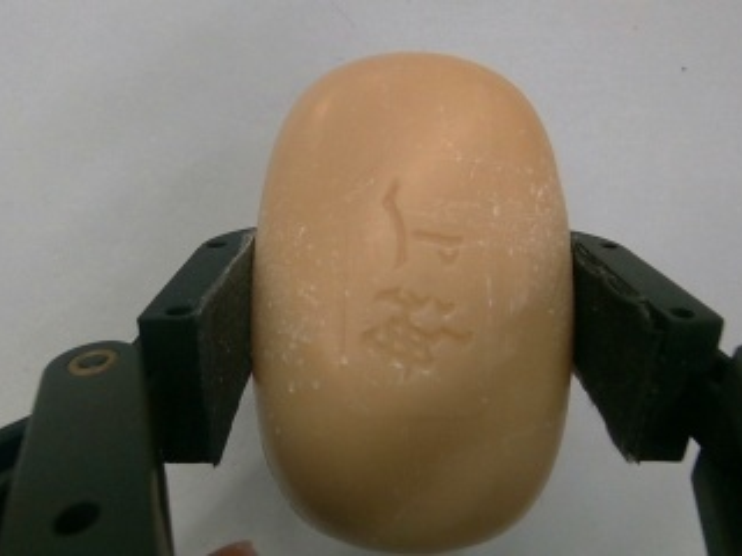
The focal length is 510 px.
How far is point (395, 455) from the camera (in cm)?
7.9
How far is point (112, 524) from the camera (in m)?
0.047
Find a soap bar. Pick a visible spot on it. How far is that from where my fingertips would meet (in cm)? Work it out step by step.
Where the fingertips would meet: at (398, 256), depth ~ 10.8 cm
Soap bar: at (413, 295), depth ~ 7.9 cm
Ahead = object depth - fingertip depth = 7.9 - 10.8 = -2.9 cm
Right of the fingertips ~ 0.1 cm
Down from the fingertips ~ 0.7 cm
Total distance = sqrt(ahead**2 + right**2 + down**2) = sqrt((-2.9)**2 + 0.1**2 + 0.7**2) = 3.0 cm
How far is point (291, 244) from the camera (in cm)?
8.6
